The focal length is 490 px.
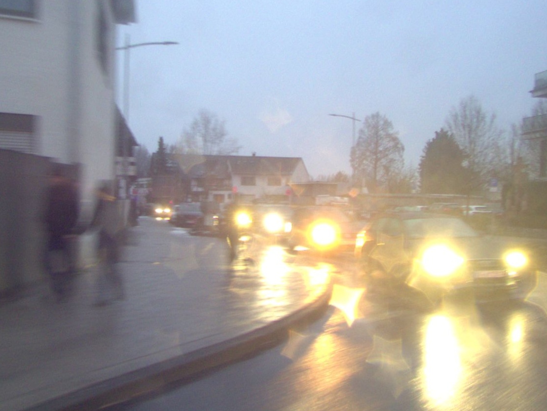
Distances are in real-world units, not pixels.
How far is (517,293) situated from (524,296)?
28 centimetres

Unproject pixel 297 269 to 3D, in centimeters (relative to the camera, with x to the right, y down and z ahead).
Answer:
(50, 136, 1097)

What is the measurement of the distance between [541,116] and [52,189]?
86.5 feet

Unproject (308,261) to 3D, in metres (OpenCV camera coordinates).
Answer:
(0.93, 1.49, 13.91)

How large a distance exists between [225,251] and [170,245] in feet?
29.0

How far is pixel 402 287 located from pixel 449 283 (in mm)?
1169

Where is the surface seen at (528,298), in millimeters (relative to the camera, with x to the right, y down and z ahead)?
(4053, 1444, 8548)

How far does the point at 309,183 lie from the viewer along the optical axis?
77.3 meters

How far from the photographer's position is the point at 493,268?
8.61 m

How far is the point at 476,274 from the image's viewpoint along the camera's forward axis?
28.3 feet

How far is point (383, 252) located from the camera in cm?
1067

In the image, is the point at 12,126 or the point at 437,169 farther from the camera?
the point at 437,169

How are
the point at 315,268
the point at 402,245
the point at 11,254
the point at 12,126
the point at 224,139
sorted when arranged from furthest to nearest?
the point at 224,139 > the point at 315,268 > the point at 402,245 > the point at 12,126 > the point at 11,254

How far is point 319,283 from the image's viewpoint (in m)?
9.14

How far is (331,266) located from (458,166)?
25.1m

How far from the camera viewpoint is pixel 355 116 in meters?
39.8

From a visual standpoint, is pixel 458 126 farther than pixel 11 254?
Yes

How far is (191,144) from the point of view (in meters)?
24.4

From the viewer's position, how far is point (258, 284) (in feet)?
28.4

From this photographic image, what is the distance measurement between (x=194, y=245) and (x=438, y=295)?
1048 cm

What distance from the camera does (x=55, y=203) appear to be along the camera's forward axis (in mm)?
6173

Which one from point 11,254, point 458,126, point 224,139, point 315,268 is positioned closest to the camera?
point 11,254

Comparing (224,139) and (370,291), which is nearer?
(370,291)
